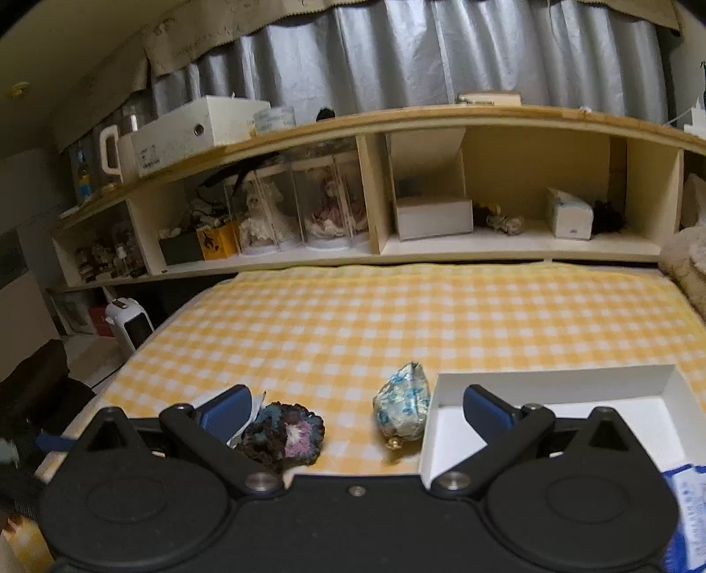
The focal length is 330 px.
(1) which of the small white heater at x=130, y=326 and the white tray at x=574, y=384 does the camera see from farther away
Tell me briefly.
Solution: the small white heater
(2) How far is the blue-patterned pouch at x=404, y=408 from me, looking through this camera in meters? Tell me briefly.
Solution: About 0.314m.
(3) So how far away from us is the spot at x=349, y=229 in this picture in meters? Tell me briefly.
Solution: 0.721m from the camera.
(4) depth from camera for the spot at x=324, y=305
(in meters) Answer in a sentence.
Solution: It's 0.576m away.
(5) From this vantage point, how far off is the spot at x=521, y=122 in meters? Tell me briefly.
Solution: 0.468m or so.
